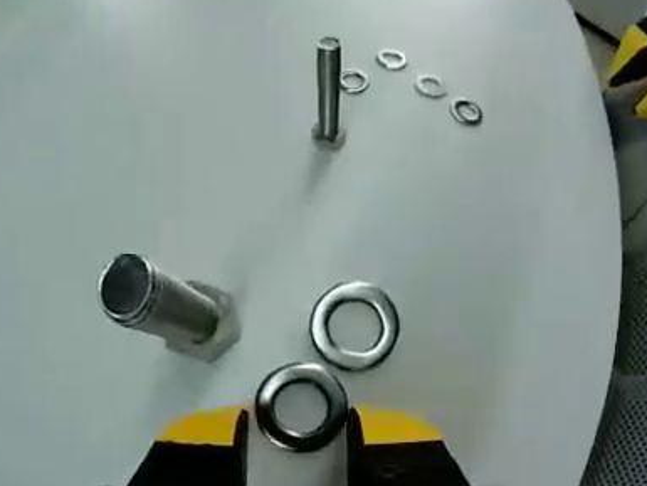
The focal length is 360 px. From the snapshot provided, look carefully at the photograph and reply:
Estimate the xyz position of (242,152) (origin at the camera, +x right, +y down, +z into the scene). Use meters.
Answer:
(-0.040, -0.046, 0.174)

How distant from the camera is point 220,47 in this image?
20.5 centimetres

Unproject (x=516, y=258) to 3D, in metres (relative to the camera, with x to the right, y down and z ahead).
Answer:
(0.094, 0.007, 0.155)

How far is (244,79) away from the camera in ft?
0.631

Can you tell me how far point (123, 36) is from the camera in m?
0.219

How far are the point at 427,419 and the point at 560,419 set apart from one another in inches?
2.88

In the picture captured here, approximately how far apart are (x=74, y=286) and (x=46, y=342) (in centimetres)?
3.5

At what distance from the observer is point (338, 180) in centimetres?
16.8

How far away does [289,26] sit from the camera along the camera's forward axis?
21.2 cm

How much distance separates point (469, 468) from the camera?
0.122 m

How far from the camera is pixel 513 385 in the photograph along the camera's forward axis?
0.135 meters

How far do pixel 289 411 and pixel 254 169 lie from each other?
0.370 ft

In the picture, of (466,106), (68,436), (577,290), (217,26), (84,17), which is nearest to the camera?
(68,436)

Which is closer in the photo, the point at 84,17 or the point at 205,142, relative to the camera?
the point at 205,142

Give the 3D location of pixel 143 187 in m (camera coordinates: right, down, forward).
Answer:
(-0.093, -0.030, 0.167)

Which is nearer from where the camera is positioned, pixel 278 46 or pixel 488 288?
pixel 488 288

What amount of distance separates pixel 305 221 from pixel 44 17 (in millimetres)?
420

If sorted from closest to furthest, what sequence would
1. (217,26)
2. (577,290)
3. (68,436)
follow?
(68,436) < (577,290) < (217,26)

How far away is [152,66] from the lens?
202 millimetres

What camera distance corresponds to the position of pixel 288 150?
17.4 centimetres

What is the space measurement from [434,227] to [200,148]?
124 mm

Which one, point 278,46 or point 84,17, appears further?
point 84,17

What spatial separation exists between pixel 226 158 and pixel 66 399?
0.148 meters
